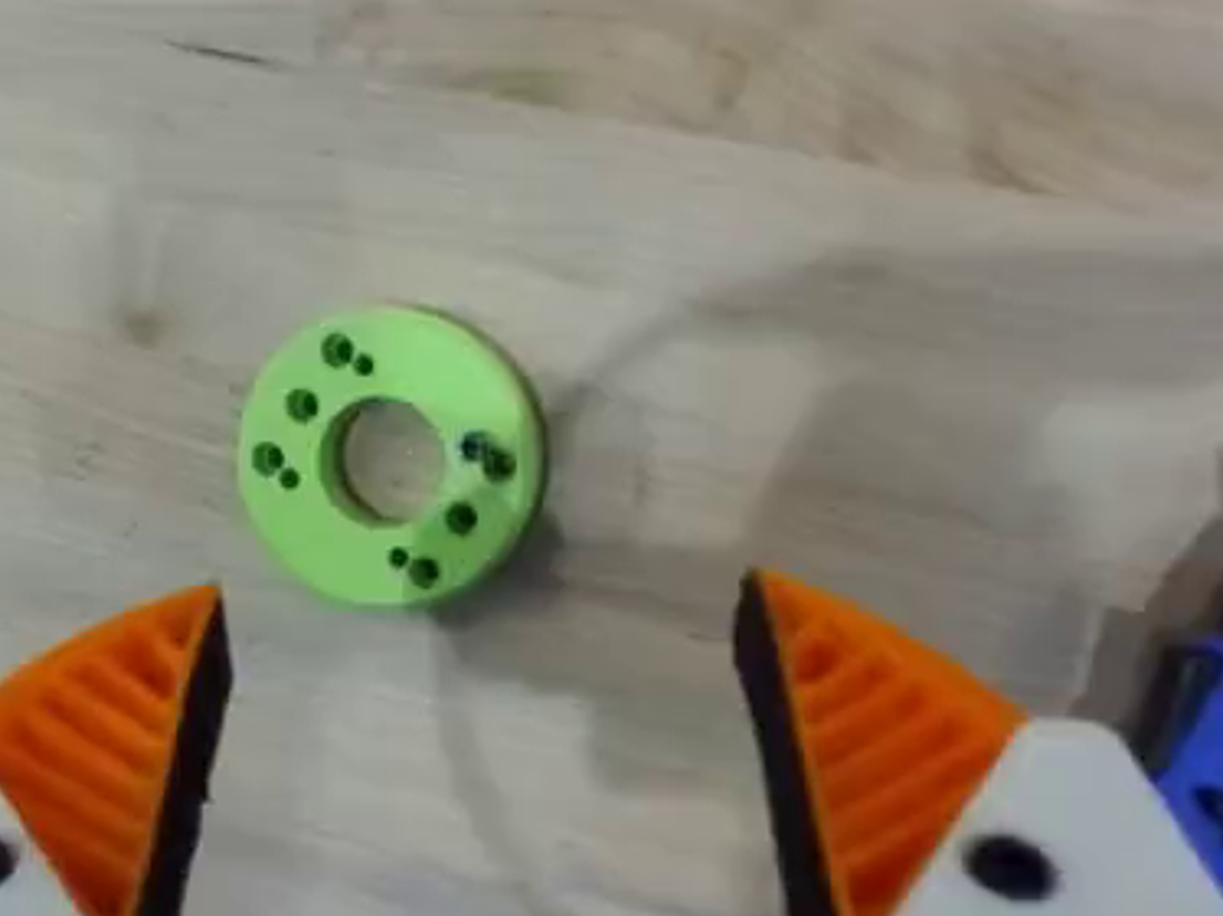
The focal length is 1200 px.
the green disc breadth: 3.6 inches.
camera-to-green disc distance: 13.4 inches.
